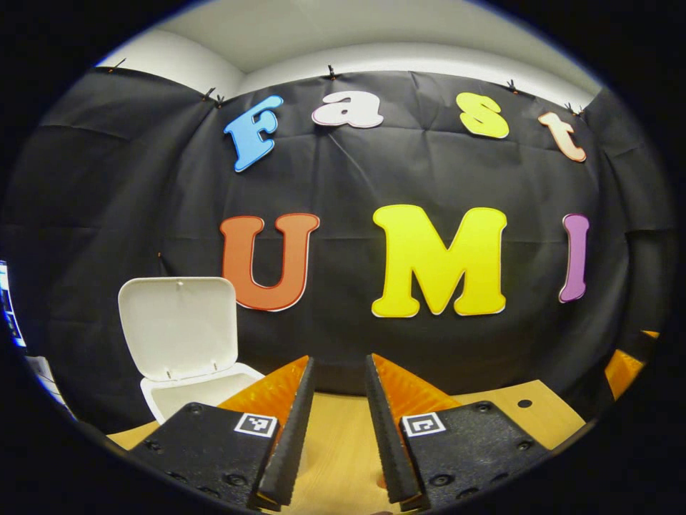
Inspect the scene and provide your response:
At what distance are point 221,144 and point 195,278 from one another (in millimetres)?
699

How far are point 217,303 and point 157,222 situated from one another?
23.04 inches

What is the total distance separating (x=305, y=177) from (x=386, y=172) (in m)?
0.220

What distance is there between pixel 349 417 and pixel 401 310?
0.372m

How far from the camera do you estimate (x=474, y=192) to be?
49.1 cm

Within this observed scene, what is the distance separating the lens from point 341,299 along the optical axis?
0.541 meters

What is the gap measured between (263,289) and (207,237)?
27.4 centimetres

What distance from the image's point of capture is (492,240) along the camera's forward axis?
1.543 ft

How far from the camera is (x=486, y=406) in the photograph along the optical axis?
0.185 ft

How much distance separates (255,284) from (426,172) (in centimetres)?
56.5

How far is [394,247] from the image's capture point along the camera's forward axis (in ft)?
1.712

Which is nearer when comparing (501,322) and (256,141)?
(501,322)

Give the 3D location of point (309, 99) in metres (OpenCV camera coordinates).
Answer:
(-0.121, -0.633, 0.616)

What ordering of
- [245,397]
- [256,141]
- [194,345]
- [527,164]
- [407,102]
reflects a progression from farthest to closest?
[256,141], [407,102], [527,164], [194,345], [245,397]

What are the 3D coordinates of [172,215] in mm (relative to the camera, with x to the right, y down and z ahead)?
(-597, -172, 628)

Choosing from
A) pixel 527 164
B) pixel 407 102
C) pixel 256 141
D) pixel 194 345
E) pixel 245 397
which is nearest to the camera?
pixel 245 397

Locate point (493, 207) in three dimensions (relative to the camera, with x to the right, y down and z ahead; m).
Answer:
(0.379, -0.148, 0.476)

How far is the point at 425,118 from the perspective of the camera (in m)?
0.531

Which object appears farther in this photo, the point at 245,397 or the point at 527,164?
the point at 527,164

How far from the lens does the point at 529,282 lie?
1.427 feet

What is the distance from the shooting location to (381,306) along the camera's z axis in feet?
1.700

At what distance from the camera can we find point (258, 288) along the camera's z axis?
1.908 feet

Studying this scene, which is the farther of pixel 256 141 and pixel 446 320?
pixel 256 141
